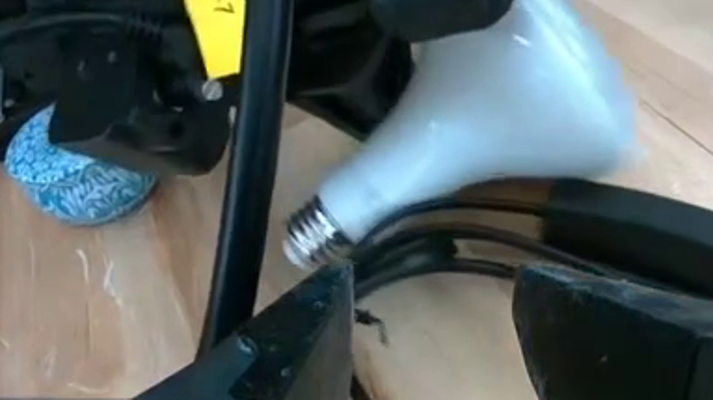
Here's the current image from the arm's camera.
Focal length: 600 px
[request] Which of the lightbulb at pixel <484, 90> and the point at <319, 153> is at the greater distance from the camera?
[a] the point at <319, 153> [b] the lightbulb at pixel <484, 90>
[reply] [a]
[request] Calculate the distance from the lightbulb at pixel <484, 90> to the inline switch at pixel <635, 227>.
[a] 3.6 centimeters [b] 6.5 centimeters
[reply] [b]
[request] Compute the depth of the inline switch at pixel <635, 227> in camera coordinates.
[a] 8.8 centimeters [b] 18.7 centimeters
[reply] [b]
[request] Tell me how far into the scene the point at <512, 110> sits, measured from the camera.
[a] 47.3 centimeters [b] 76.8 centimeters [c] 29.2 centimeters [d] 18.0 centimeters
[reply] [d]
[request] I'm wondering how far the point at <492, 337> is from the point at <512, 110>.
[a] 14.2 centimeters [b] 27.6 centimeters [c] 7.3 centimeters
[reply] [c]
